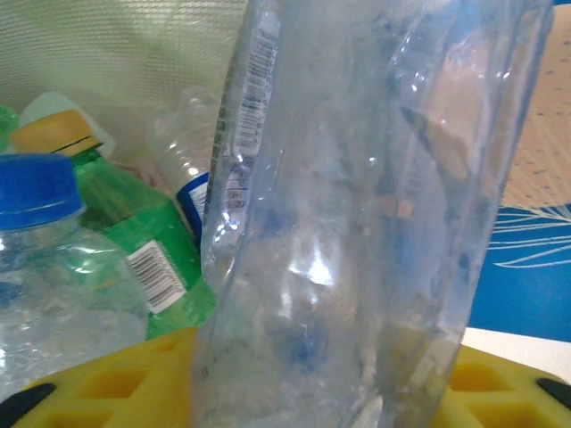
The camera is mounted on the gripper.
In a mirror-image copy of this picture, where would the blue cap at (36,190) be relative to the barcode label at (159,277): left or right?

Right.

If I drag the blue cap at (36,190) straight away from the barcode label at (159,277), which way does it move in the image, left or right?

Left.

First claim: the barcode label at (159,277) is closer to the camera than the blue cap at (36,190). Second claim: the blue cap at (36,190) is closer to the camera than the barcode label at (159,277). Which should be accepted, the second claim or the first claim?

The second claim.

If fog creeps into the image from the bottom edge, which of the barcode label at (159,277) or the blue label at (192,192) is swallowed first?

The barcode label.

